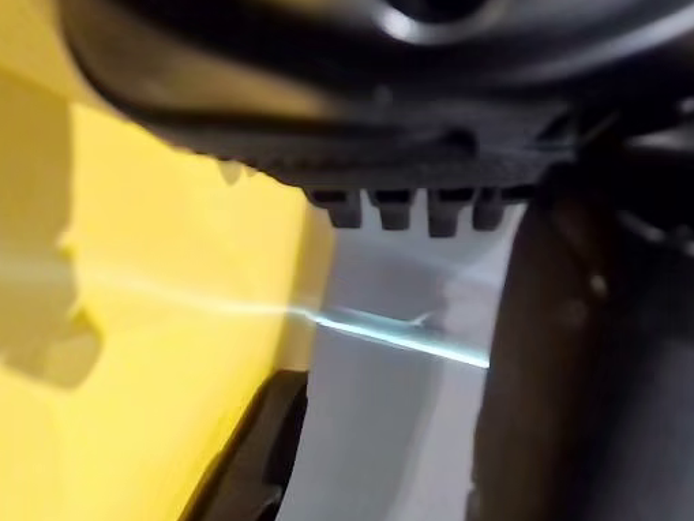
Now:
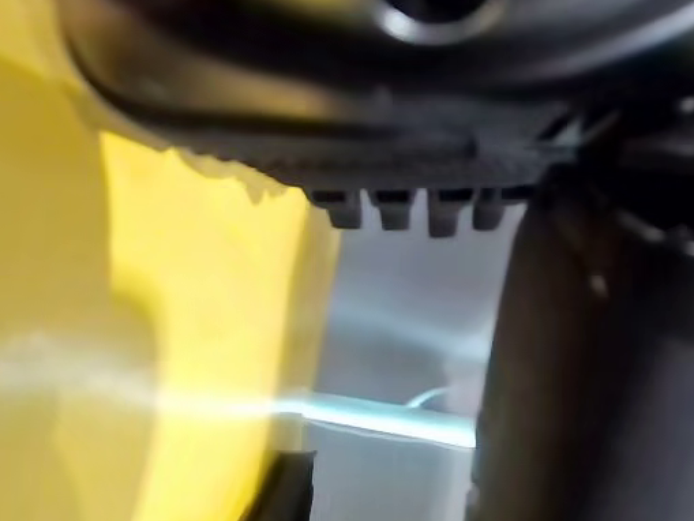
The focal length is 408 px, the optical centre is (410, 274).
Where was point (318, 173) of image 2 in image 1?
on the gripper
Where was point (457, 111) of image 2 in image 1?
on the gripper
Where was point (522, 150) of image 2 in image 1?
on the gripper
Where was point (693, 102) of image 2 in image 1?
on the gripper
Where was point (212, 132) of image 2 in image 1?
on the gripper
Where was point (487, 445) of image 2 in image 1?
on the gripper
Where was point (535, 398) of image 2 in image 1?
on the gripper
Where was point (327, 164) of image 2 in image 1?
on the gripper
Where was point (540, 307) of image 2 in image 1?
on the gripper
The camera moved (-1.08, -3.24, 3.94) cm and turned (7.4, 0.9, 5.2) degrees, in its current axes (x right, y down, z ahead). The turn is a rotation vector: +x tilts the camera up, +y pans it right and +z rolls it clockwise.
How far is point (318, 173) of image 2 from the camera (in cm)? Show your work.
Same point in image 1: it moves with the camera, so can't triangulate
Estimated depth ≈ 7.3 cm
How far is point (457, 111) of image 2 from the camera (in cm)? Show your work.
Same point in image 1: it moves with the camera, so can't triangulate
Estimated depth ≈ 5.1 cm
